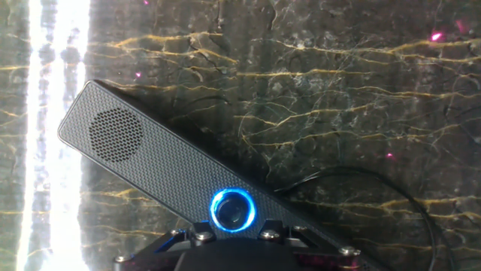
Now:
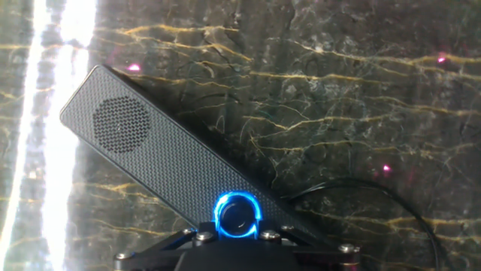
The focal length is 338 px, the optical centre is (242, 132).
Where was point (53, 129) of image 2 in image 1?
[55, 143]
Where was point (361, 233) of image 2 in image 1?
[356, 219]
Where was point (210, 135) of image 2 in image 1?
[202, 137]
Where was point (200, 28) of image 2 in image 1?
[186, 36]
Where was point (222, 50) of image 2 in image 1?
[208, 54]
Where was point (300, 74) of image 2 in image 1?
[284, 71]
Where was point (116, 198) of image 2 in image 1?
[120, 203]
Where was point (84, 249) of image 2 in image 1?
[95, 254]
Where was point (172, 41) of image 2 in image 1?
[160, 49]
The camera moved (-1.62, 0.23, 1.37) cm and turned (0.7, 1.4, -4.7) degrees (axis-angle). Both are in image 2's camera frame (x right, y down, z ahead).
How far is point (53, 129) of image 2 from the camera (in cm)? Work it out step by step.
Same point in image 1: (55, 143)
Lens distortion: small
Without the rotation = (55, 143) rotated by (-0.7, -1.4, 4.7) degrees = (44, 131)
Disparity in x = 44 - 53 = -9 px, too small to triangulate
Depth: about 32.3 cm
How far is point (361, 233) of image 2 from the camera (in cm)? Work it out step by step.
Same point in image 1: (356, 219)
Lens distortion: small
Without the rotation = (356, 219) rotated by (-0.7, -1.4, 4.7) degrees = (340, 231)
Disparity in x = 340 - 361 = -21 px
Pixels from centre = 340 - 242 = 98 px
Depth = (focal length * move right - pixels from centre * move ahead) / disparity = (338 * (-1.62) - 98 * 1.37) / (-21) = (-547.56 - 134.26) / (-21) = -681.82 / (-21) = 32.5 cm
